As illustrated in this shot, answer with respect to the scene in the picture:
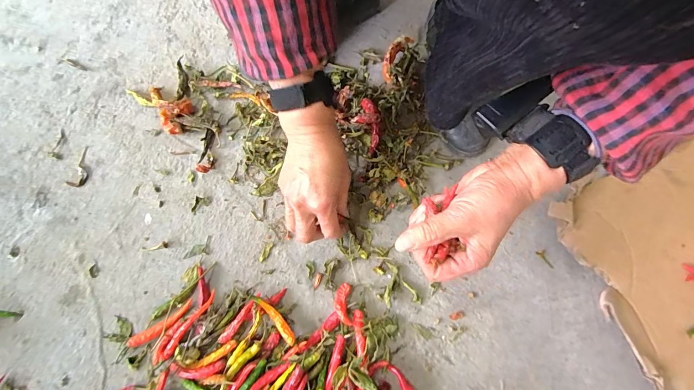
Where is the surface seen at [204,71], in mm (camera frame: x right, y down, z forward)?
(-217, -189, 503)

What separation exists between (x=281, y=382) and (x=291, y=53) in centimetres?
33.5

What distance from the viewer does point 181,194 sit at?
0.44m

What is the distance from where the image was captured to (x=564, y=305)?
1.308ft

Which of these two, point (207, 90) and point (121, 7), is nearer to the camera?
point (207, 90)

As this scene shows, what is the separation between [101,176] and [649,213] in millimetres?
729

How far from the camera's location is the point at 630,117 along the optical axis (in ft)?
0.76

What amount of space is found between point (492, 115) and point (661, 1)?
0.604ft

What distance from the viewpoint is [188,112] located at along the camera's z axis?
0.47 meters

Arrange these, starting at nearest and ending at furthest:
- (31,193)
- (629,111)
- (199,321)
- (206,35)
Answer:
(629,111) → (199,321) → (31,193) → (206,35)

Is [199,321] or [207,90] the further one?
[207,90]

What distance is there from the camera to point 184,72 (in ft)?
1.61

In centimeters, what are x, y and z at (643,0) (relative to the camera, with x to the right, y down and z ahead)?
(9.9, -6.5, 11.0)

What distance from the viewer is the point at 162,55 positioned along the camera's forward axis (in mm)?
513

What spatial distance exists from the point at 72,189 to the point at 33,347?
19.6 cm

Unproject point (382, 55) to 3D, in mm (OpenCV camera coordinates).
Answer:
(54, -215, 507)

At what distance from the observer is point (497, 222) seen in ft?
0.90

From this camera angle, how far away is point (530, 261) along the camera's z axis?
0.42m

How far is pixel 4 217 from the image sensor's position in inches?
17.05

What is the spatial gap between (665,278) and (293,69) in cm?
49.1

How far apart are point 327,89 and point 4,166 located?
0.47m

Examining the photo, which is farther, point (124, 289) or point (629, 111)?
point (124, 289)

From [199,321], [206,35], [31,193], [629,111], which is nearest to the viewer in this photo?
[629,111]
